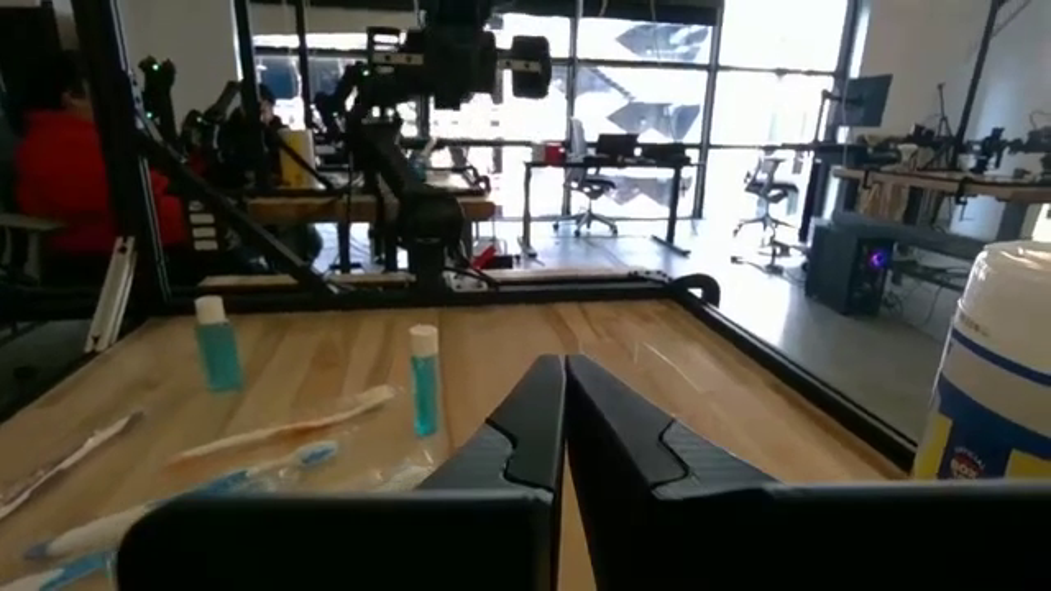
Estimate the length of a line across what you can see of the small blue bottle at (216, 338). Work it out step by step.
True size: about 9.4 cm
Endpoints: (208, 295), (226, 391)
Size in the image = sqrt((226 - 208)^2 + (391 - 295)^2) = 98 px
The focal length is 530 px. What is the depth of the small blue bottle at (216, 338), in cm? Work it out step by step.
Depth = focal length * true size / size in the image = 530 * 9.4 / 98 = 50.8 cm
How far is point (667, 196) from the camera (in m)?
4.65
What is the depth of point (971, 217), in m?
2.96
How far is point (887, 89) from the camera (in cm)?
343.6
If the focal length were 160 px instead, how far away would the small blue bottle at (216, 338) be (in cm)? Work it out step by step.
Depth = focal length * true size / size in the image = 160 * 9.4 / 98 = 15.3 cm
